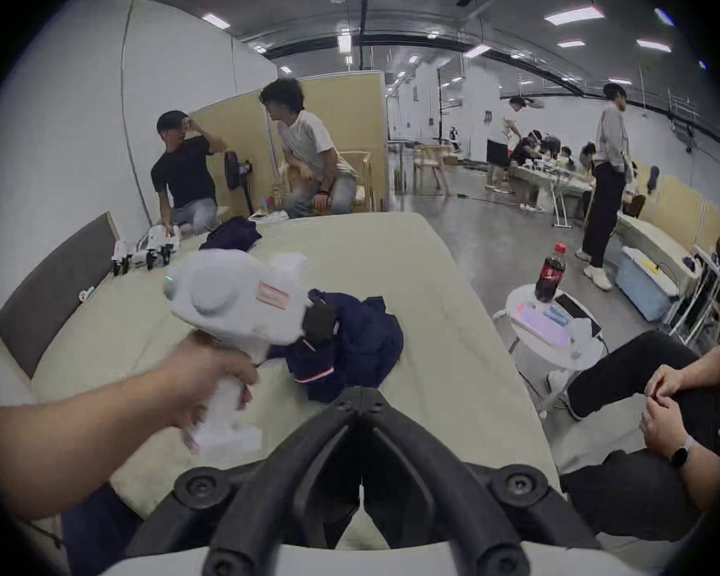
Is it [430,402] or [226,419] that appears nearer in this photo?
[226,419]

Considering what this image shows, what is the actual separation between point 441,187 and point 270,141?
2.642 m

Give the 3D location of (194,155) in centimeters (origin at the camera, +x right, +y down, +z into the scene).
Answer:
(-110.3, -89.0, 111.7)

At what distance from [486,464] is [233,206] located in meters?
2.308

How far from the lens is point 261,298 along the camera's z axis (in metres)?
0.186

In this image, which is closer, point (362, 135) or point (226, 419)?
point (226, 419)

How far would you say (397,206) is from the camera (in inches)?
104.99

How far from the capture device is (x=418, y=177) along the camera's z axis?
3185 millimetres

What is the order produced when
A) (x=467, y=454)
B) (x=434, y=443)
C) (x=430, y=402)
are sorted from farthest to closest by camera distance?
(x=430, y=402) → (x=467, y=454) → (x=434, y=443)

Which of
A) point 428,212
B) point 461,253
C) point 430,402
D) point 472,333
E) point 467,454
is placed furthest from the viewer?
point 428,212

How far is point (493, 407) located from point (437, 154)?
3254 mm

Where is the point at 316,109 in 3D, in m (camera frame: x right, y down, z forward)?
(-0.355, -1.460, 1.510)

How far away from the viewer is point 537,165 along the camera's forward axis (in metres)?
2.715

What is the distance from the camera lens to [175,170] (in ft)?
3.572

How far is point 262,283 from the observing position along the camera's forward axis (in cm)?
18.7

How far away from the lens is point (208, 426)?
0.538ft

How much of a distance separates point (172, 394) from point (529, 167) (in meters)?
4.565

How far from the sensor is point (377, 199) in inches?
71.90

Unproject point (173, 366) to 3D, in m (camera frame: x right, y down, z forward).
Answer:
(-0.159, 0.065, 0.146)

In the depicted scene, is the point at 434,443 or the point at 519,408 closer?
the point at 434,443

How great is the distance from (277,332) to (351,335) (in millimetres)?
119

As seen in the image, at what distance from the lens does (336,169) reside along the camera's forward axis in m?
1.311

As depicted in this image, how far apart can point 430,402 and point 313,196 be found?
53.01 inches
